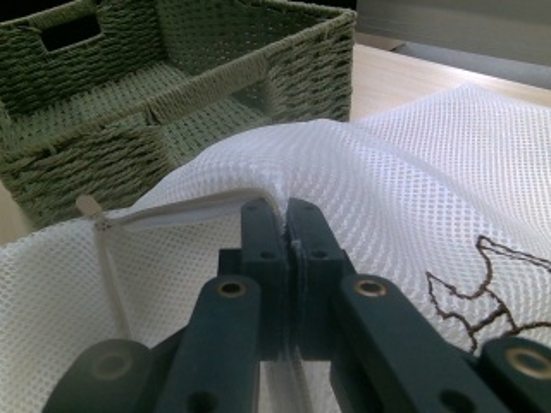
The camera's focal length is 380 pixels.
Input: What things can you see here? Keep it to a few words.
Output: Woven basket, white mesh bag, gripper, table
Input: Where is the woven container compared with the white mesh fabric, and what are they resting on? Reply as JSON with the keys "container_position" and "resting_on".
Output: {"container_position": "behind the white mesh fabric", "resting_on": "light wooden surface"}
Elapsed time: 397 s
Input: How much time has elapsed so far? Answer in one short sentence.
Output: The elapsed time is 397 seconds.
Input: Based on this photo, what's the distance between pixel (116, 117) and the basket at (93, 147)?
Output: Best guess: 0.8 inches.
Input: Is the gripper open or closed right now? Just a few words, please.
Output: Closed, or nearly so
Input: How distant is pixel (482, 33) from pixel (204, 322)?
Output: The distance is about 64.7 inches.
